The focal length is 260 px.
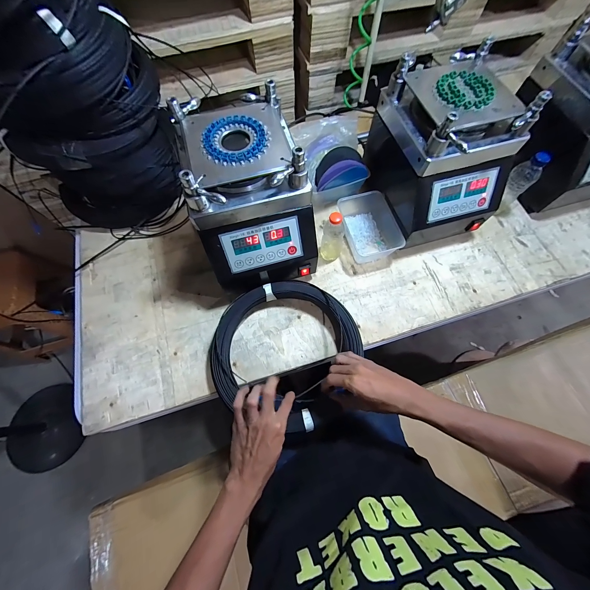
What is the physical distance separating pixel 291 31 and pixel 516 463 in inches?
42.97

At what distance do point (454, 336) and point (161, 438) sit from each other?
5.227 feet

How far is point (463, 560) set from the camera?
209 mm

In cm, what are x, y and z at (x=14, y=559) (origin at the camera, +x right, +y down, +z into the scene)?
(-121.9, 114.9, 110.8)

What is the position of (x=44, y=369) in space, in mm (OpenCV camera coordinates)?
(-1305, 387, 1330)

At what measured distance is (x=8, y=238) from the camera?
103.3 centimetres

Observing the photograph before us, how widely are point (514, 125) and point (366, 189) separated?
1.095ft

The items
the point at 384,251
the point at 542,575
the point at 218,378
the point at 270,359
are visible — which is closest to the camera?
the point at 542,575

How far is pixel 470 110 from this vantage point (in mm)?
465

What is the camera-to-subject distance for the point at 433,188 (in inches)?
20.74

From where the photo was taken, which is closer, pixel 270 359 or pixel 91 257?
pixel 270 359

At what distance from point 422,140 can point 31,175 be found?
1.220 meters

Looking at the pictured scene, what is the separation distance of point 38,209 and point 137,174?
682mm

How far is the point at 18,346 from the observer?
1286mm

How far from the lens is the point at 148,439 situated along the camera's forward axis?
1.241 metres

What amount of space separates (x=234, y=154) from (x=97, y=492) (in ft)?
5.241

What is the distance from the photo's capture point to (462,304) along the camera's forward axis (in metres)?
0.618

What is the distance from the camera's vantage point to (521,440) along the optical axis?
1.108 ft

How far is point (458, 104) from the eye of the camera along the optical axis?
1.528 feet

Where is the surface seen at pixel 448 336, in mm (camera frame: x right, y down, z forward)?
(822, 224, 1369)

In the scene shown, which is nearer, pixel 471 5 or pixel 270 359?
pixel 270 359

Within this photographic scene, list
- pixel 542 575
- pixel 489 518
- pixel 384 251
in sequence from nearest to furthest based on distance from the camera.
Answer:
1. pixel 542 575
2. pixel 489 518
3. pixel 384 251
